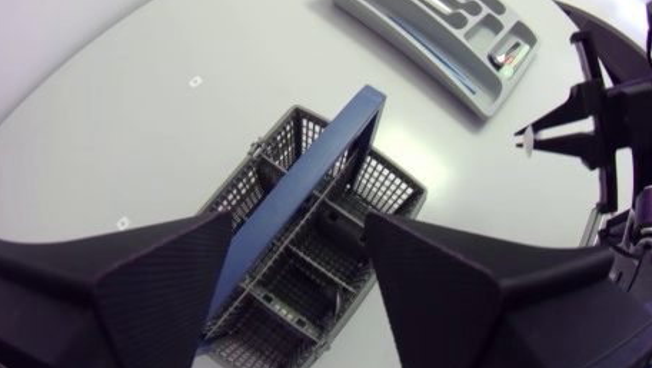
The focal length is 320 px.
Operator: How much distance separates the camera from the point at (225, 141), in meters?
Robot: 0.413 m
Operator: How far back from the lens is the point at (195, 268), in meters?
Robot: 0.085 m
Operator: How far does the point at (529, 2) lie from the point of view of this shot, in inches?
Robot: 23.1 in
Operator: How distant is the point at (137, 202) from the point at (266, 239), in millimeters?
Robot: 303 mm
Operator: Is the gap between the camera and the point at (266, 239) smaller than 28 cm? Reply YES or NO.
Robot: YES
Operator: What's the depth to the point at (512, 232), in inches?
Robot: 15.5 in
